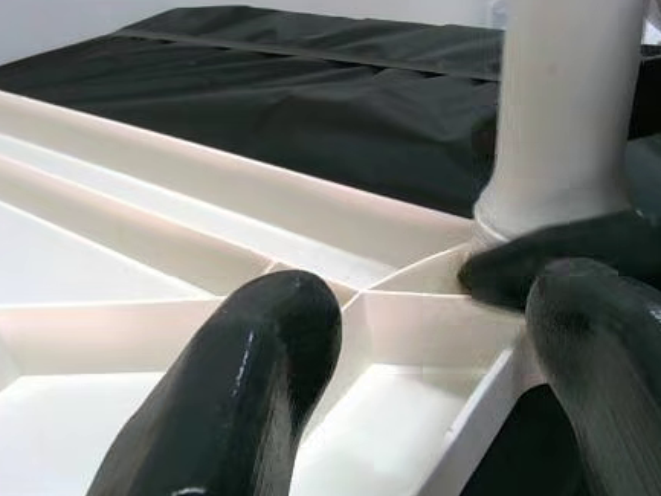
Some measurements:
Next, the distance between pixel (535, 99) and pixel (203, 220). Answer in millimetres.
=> Roughly 157 mm in a straight line.
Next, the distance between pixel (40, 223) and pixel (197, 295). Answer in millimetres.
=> Roughly 110 mm in a straight line.
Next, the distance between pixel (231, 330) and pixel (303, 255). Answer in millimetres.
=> Roughly 165 mm in a straight line.
